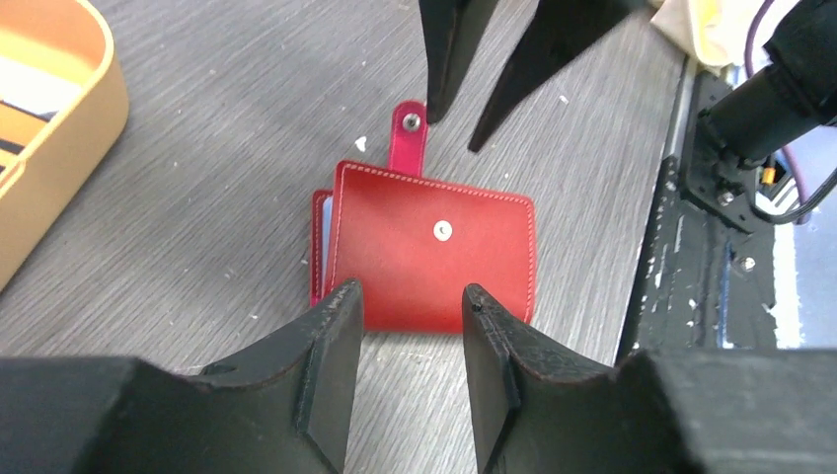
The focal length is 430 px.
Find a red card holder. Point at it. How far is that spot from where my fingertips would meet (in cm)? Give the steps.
Where the fingertips would meet: pixel (411, 291), depth ~ 14.9 cm
Red card holder: pixel (431, 236), depth ~ 19.2 cm
Ahead = object depth - fingertip depth = 19.2 - 14.9 = 4.3 cm
Right of the fingertips ~ 0.9 cm
Down from the fingertips ~ -1.9 cm
Straight-line distance = sqrt(ahead**2 + right**2 + down**2) = sqrt(4.3**2 + 0.9**2 + (-1.9)**2) = 4.8 cm
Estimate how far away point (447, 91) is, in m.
0.178
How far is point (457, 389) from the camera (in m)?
0.203
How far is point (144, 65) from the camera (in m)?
0.223
